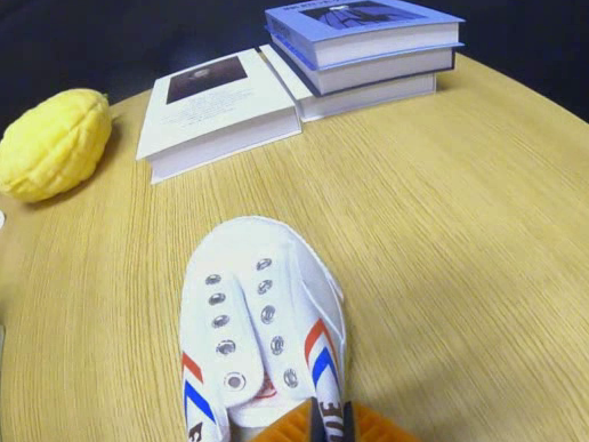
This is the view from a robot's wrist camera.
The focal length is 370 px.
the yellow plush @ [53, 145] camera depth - 34.9 centimeters
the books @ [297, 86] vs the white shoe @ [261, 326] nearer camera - The white shoe
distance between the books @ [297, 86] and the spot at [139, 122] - 25.1 centimeters
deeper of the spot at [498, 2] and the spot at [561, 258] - The spot at [498, 2]
